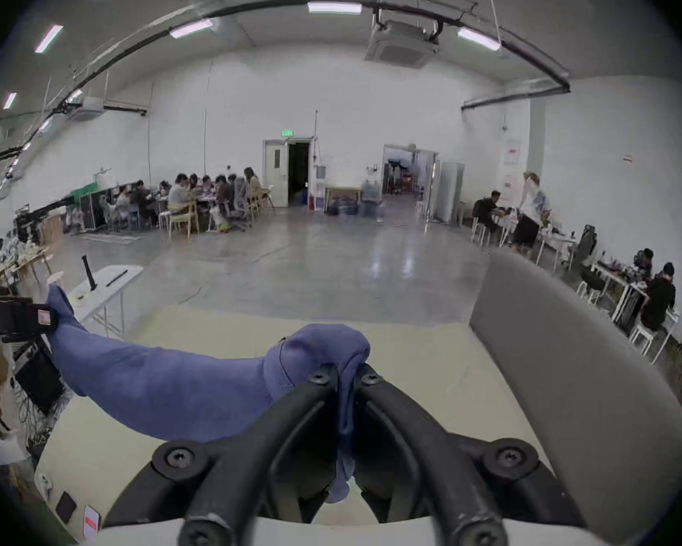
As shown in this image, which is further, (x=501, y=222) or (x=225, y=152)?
(x=225, y=152)

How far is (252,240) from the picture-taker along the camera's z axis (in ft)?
12.266

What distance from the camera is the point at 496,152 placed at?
5709mm

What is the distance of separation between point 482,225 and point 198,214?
632.7cm

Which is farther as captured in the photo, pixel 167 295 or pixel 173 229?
pixel 173 229

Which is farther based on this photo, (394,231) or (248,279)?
(394,231)

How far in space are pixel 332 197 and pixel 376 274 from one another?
372.8 cm

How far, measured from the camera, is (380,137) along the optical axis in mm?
5669

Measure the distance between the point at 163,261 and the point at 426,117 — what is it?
7.263 m

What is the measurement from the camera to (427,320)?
2043 mm

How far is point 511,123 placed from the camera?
16.101ft

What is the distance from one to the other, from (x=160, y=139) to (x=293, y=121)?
14.933ft

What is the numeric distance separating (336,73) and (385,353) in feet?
23.035

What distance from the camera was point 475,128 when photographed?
5.420 m

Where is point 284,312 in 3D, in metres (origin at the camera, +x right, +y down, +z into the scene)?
(-0.515, 0.361, 2.018)

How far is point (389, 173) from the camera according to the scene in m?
6.722

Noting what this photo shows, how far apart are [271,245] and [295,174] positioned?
3.928 m

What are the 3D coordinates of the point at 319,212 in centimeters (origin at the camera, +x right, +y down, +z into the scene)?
(-60.2, -166.8, 614.0)

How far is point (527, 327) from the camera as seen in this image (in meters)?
0.709

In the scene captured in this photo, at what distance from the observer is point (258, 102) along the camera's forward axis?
16.446 feet

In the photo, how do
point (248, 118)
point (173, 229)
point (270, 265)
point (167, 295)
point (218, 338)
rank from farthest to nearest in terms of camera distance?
point (248, 118), point (173, 229), point (270, 265), point (167, 295), point (218, 338)

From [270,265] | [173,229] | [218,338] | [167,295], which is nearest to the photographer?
[218,338]

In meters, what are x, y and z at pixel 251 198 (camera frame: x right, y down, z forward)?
(-2.018, -1.654, 4.706)
